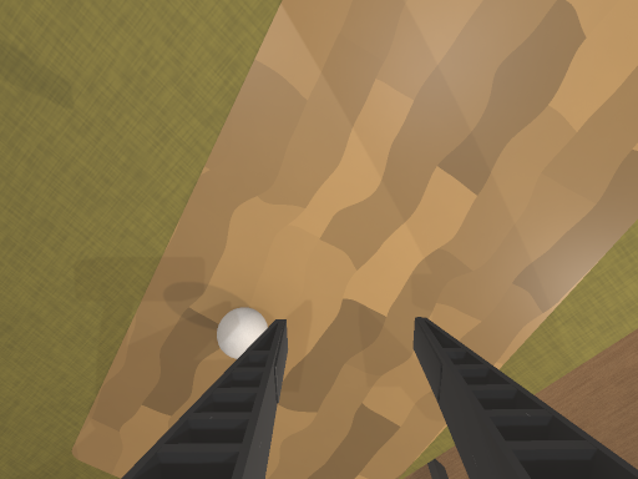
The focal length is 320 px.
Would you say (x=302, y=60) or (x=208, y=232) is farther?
(x=208, y=232)

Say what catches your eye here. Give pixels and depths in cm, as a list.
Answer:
- ball (239, 331): 25.6 cm

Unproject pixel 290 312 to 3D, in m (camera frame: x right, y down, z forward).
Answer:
(-0.026, 0.067, 0.293)

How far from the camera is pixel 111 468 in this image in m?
0.36

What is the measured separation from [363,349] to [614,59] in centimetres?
29.5

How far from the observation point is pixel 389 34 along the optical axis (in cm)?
22.6

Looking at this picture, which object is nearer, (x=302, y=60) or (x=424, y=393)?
(x=302, y=60)

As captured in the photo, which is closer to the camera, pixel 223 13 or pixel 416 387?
pixel 223 13

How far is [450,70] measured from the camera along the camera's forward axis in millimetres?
231

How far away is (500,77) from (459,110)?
0.03 meters

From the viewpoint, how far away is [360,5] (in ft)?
0.73

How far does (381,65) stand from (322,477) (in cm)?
40.5

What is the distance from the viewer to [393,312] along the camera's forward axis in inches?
11.39

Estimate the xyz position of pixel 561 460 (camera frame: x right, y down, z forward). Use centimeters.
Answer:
(5.5, 5.0, 7.2)

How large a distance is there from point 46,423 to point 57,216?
0.773ft

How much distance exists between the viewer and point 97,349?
1.024ft

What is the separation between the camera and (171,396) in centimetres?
32.5

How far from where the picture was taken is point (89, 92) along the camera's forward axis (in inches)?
9.63
